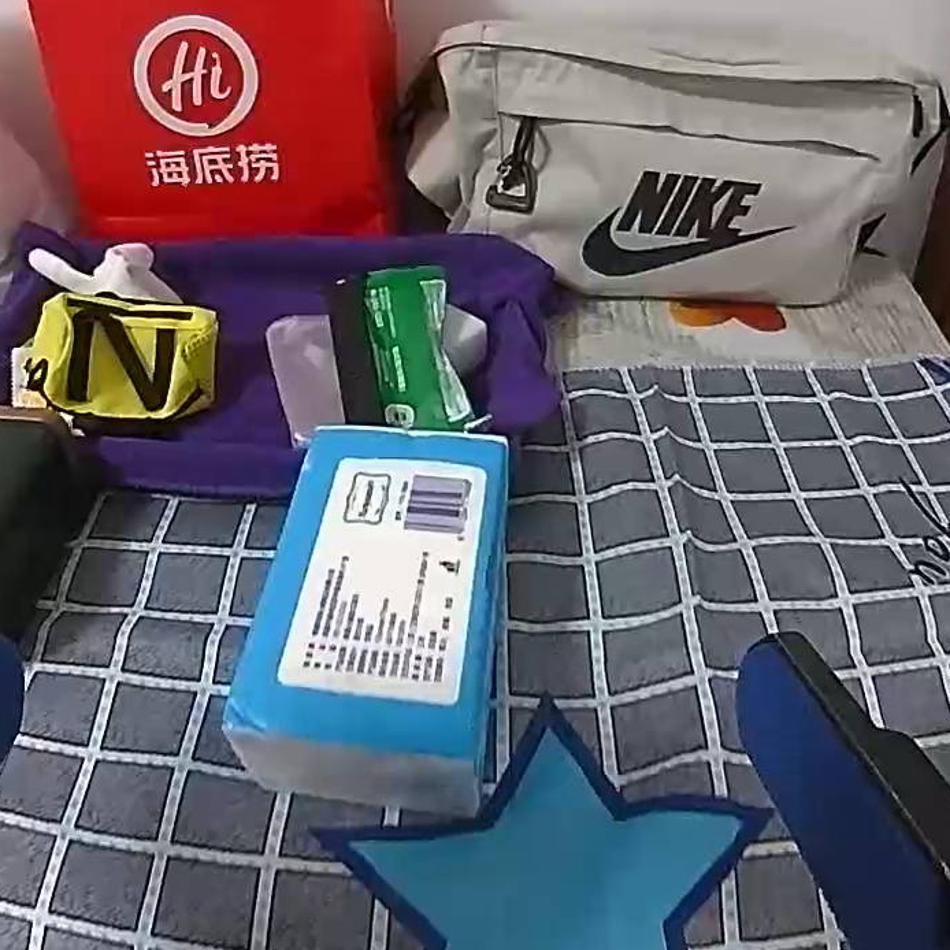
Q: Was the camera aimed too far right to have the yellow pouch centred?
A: Yes
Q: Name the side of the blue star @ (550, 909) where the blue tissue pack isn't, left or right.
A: Right
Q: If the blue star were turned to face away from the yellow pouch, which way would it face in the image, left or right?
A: Right
